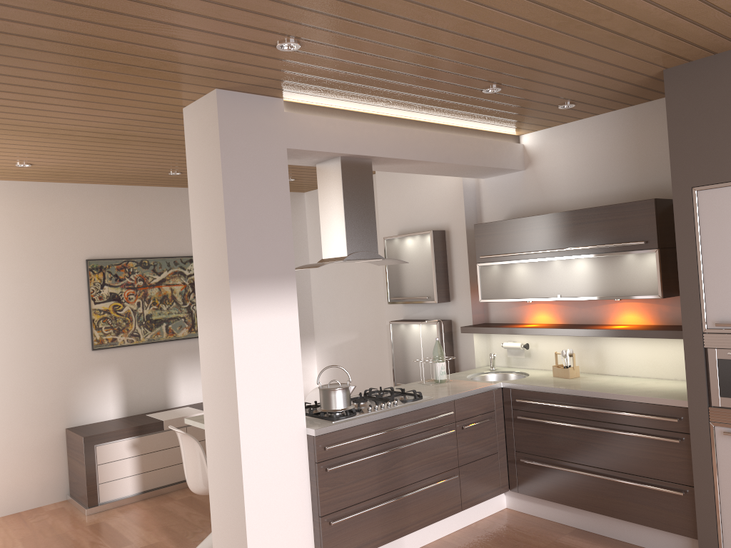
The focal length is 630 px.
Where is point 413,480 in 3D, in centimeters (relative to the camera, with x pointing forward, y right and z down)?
(382, 29, 125)

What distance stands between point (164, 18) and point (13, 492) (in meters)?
4.41

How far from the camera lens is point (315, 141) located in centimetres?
357

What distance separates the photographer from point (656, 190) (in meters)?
4.07

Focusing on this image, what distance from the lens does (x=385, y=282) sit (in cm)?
589

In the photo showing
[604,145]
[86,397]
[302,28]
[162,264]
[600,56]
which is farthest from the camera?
[162,264]

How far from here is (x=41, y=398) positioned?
5.28 m

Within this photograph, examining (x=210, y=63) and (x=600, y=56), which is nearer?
(x=210, y=63)

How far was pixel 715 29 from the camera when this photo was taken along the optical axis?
2853 millimetres

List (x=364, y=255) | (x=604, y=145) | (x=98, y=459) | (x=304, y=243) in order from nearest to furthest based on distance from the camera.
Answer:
(x=364, y=255)
(x=604, y=145)
(x=98, y=459)
(x=304, y=243)

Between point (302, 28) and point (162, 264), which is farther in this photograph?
point (162, 264)

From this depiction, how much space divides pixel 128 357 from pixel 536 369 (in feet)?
11.7

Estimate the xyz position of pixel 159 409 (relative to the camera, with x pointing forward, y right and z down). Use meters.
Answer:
(5.90, -1.92, 1.26)

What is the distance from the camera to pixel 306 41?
2.66 metres

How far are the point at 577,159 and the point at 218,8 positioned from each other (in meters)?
3.00

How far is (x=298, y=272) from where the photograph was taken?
6.98 metres

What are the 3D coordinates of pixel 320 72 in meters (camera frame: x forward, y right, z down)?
(3.06, -0.22, -0.97)

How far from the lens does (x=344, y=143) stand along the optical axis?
3.71m

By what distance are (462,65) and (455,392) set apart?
209cm

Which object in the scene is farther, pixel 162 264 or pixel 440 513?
pixel 162 264

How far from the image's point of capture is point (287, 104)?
3.50m

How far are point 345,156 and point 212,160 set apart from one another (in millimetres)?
868

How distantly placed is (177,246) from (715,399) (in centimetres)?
468
